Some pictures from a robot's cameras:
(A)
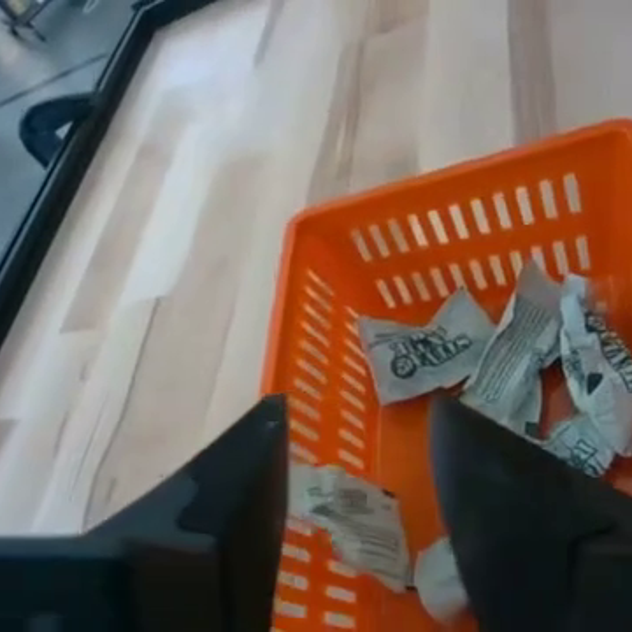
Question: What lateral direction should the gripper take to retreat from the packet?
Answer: Left

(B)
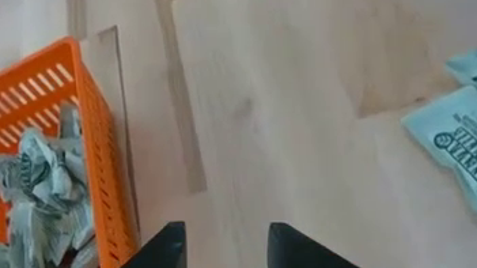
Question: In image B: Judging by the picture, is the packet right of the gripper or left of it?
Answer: Right

